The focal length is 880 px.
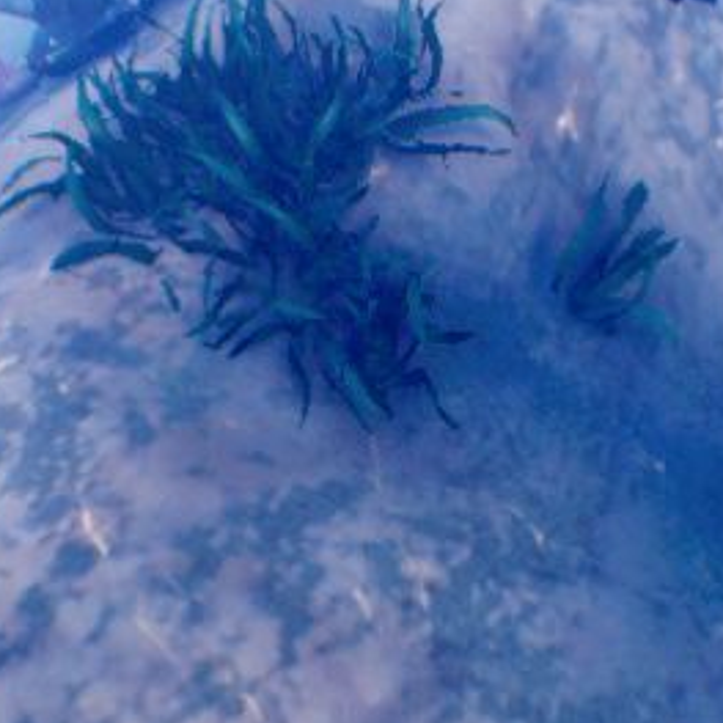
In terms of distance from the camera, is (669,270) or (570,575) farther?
(669,270)

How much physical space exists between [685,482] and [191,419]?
10.9ft

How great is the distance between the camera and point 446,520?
17.6 feet

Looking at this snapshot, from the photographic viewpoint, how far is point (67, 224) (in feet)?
22.9

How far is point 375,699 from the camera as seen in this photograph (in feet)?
14.6

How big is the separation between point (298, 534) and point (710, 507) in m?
2.80

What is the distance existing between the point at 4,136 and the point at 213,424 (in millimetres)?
4892

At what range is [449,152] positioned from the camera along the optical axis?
21.8ft

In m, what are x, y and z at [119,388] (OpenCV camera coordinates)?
(-1.48, 0.21, 5.51)

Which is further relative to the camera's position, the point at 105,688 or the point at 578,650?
the point at 578,650

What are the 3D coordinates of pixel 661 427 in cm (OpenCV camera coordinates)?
(213, 49, 611)

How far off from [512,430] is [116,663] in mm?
2991

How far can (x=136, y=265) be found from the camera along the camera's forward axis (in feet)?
20.7

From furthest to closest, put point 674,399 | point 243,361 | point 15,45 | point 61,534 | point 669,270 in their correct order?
point 15,45
point 669,270
point 674,399
point 243,361
point 61,534

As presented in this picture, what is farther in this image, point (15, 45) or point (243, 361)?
point (15, 45)

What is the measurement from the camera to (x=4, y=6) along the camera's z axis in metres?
12.1

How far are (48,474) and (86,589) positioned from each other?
2.76 ft

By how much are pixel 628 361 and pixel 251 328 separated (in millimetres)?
2742

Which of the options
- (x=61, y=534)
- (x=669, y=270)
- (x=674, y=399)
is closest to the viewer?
(x=61, y=534)

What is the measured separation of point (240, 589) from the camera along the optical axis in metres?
4.67

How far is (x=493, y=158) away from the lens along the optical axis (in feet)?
22.3

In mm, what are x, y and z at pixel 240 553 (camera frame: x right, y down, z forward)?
(-663, 1093, 4830)

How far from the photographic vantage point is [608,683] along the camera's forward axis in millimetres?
4842
